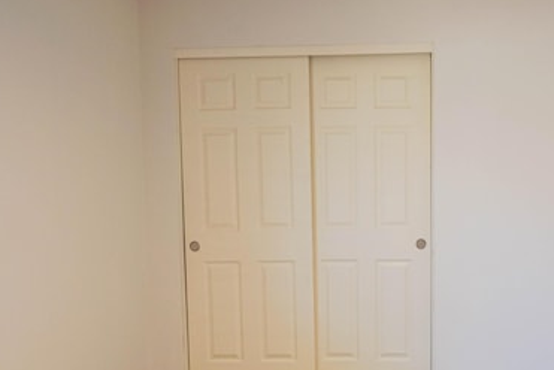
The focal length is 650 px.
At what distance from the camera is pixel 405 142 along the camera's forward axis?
3.87 meters

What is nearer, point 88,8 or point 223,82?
point 88,8

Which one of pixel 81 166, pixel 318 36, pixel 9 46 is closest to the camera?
pixel 9 46

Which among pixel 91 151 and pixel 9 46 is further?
pixel 91 151

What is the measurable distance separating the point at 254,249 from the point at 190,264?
41 cm

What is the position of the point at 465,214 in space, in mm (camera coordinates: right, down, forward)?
(1096, 167, 3733)

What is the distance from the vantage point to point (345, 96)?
155 inches

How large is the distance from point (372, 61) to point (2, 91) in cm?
209

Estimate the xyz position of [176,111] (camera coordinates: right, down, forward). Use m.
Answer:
(-0.59, -0.43, 4.02)

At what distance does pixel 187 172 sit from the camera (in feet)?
13.2

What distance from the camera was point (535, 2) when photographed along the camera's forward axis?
369cm

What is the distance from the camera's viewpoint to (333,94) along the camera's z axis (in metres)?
3.94

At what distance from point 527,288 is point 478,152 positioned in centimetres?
85

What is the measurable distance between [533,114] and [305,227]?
4.88ft

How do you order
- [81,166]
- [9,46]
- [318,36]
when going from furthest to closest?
1. [318,36]
2. [81,166]
3. [9,46]

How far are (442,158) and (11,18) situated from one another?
2291 millimetres

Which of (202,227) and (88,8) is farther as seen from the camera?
(202,227)

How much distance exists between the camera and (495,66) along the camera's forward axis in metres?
3.72

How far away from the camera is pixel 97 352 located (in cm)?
333

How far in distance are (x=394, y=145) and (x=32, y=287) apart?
7.01 ft

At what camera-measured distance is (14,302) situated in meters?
2.62

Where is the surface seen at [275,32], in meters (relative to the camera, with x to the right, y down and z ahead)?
(0.00, -0.89, 3.91)

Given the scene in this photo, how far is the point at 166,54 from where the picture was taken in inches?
158
